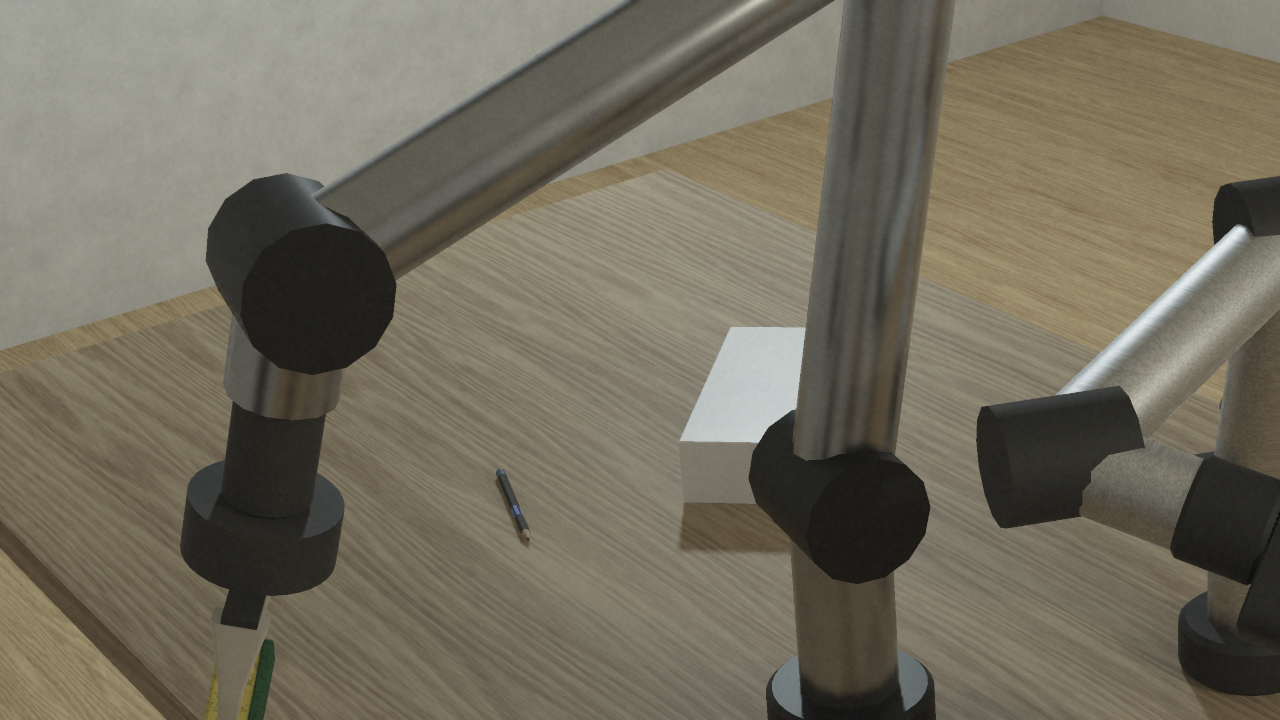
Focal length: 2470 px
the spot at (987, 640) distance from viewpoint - 1.63 m
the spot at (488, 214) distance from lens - 1.28 m
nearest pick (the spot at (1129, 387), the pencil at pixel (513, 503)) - the spot at (1129, 387)
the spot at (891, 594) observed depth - 1.50 m
